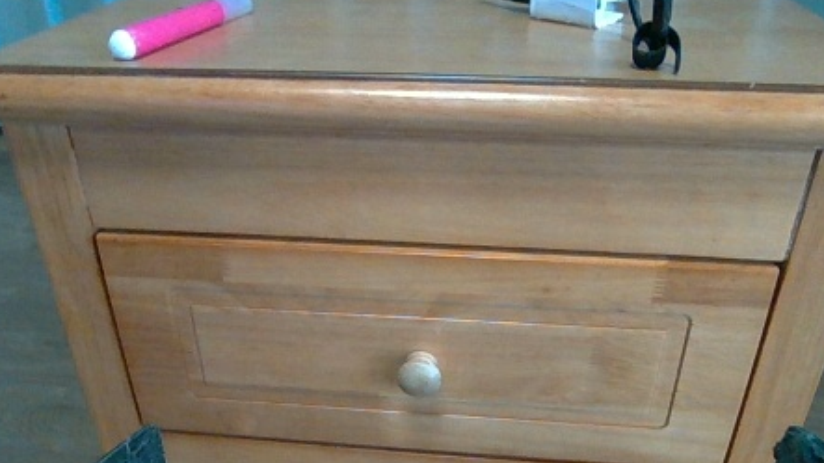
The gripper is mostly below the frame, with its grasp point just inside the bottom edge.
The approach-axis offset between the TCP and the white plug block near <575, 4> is 14.9 inches.
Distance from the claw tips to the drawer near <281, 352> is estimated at 13.7 inches.
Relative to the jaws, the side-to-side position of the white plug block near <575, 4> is 3.8 inches to the right.
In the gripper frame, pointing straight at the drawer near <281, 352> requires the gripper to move down.
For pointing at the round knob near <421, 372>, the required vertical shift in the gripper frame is down.
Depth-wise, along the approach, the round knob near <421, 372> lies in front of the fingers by 10.1 inches.
